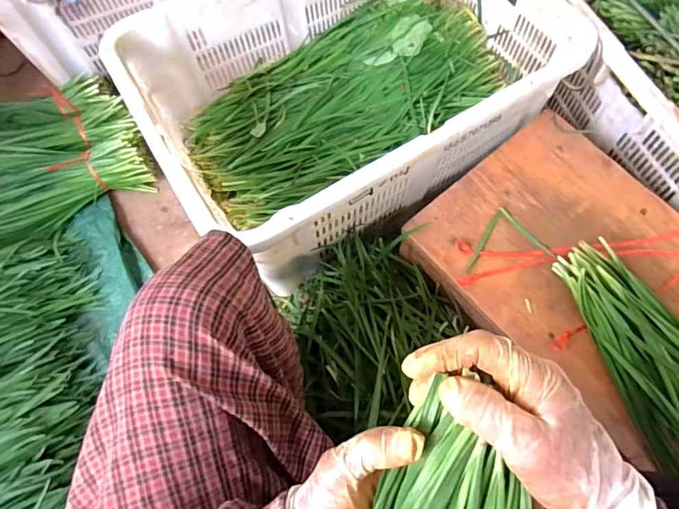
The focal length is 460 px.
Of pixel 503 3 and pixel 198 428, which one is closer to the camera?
pixel 198 428

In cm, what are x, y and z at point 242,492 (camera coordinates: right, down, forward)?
(-8.0, 19.9, 41.0)

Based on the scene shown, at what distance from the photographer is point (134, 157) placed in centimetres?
92.4

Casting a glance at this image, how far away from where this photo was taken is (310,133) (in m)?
0.827

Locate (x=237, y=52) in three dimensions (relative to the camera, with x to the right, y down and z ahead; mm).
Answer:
(-190, -382, 841)

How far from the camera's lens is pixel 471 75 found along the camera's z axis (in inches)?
32.41

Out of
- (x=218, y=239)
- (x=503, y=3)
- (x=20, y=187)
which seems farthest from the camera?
(x=20, y=187)

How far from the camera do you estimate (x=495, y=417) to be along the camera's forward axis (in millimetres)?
261

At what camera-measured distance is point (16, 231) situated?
902mm

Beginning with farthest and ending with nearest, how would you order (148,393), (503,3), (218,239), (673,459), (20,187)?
(20,187), (503,3), (673,459), (218,239), (148,393)

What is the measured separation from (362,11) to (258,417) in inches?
31.60

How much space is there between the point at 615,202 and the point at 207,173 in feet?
2.144

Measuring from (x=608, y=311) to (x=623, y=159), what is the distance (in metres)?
0.334

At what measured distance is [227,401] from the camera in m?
0.387

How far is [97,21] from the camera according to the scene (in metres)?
0.919

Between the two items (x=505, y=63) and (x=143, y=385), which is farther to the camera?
(x=505, y=63)

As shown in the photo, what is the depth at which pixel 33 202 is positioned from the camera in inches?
36.01

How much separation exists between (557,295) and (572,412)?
1.213ft

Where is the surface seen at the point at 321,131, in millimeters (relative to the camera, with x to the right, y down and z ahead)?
(-31, -231, 836)

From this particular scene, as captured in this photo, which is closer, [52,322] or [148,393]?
[148,393]

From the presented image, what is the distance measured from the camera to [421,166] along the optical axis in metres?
0.694

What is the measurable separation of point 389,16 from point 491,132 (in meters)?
0.336

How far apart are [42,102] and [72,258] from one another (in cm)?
35.9
